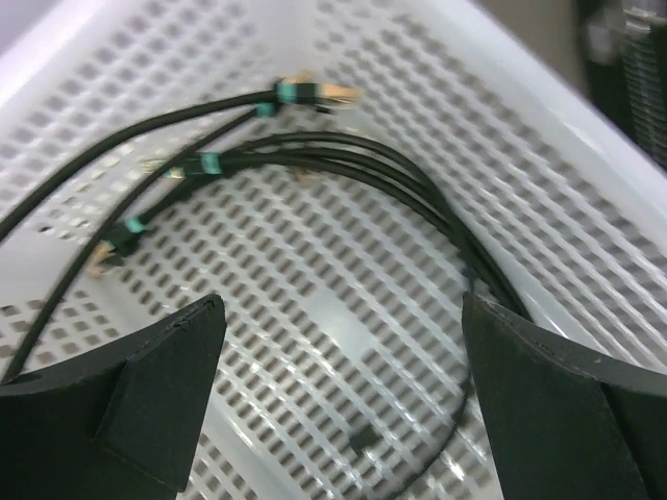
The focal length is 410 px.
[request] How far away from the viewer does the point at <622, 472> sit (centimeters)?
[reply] 6.4 cm
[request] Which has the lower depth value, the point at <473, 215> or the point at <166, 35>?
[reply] the point at <166, 35>
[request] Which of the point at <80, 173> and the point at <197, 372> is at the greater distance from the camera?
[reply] the point at <80, 173>
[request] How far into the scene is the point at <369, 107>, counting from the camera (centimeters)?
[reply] 24.3 cm
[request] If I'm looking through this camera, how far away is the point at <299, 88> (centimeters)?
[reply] 23.1 cm
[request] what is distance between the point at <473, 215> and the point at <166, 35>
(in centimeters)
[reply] 18.3 cm
